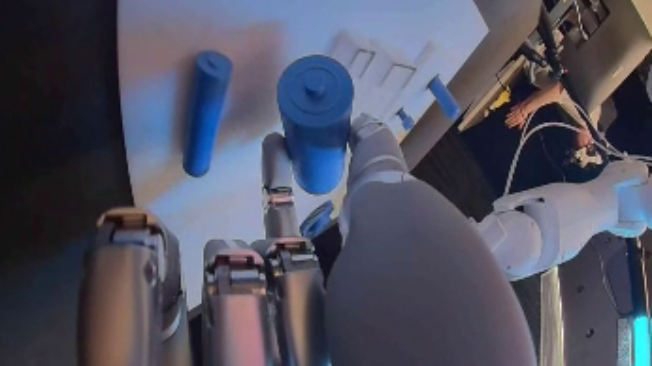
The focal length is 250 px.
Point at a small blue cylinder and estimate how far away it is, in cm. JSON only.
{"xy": [213, 68], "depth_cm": 8.0}
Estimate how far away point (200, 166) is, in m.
0.107
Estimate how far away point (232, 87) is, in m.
0.106
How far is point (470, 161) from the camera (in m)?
2.215
